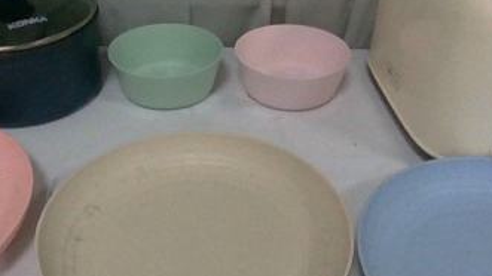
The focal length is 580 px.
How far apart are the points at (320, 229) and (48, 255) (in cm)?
20.2
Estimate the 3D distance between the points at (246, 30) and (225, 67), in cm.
7.7
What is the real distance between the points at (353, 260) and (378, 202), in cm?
7.2
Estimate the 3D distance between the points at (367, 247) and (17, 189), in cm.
28.0
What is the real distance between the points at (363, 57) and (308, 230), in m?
0.264
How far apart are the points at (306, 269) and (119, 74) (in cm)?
28.8
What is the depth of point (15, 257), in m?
0.423
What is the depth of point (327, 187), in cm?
46.4
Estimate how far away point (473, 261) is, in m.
0.428
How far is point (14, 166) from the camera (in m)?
0.493
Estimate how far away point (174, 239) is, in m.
0.447
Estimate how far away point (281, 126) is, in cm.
56.9
